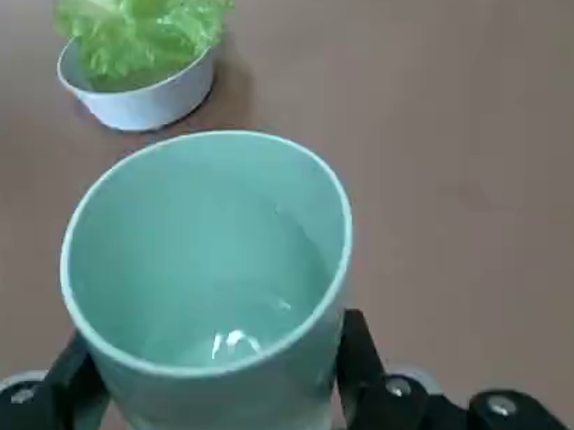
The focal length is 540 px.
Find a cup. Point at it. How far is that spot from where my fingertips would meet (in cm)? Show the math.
Where the fingertips would meet: at (229, 327), depth ≈ 15.6 cm
Cup: at (205, 250), depth ≈ 16.5 cm
Forward = object depth - fingertip depth = 16.5 - 15.6 = 0.9 cm
Right of the fingertips ≈ -0.8 cm
Down from the fingertips ≈ -2.0 cm
Distance = sqrt(forward^2 + right^2 + down^2) = sqrt(0.9^2 + (-0.8)^2 + (-2.0)^2) = 2.3 cm
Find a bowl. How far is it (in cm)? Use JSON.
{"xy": [147, 108], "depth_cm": 37.1}
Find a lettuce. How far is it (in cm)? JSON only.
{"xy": [140, 23], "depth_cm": 41.4}
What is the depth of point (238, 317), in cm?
17.8
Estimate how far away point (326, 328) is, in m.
0.109
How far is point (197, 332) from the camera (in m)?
0.176
